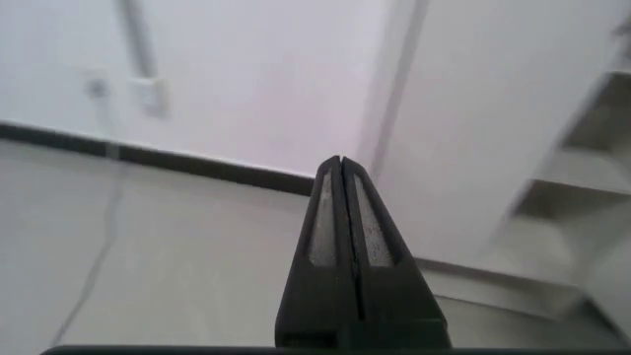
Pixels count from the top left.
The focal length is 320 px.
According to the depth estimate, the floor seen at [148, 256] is 81.2 cm from the camera.
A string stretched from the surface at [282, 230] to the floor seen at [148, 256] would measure 34.9 cm.
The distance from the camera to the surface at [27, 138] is 99.6 cm.
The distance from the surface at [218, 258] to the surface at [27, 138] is 75.6 cm.
